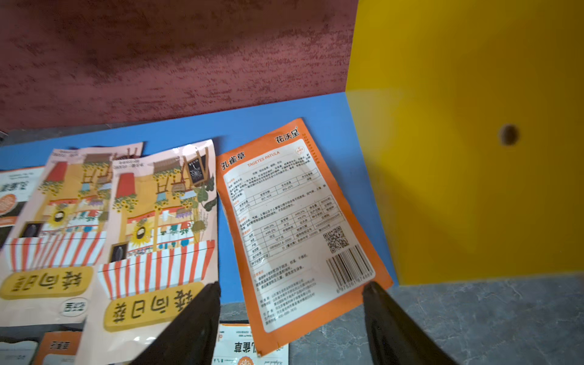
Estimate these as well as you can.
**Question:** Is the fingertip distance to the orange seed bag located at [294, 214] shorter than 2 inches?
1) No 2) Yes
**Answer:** 1

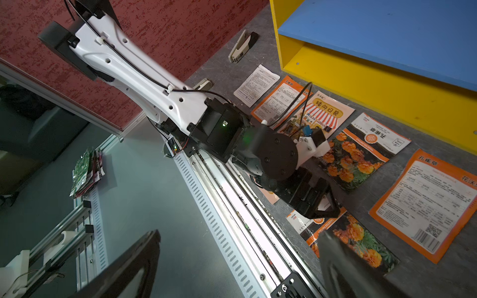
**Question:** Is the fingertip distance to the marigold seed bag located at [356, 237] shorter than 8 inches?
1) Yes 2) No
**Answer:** 2

